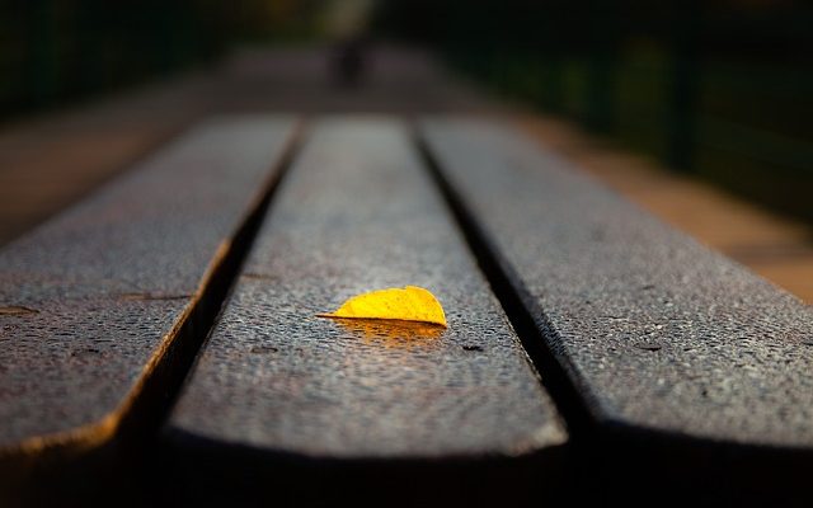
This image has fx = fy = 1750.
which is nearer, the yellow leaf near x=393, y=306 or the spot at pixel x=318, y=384 spot at pixel x=318, y=384
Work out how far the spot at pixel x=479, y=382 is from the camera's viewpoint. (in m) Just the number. 0.517
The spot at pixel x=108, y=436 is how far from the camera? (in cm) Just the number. 46.6
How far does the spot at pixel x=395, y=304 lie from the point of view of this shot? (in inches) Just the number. 23.6
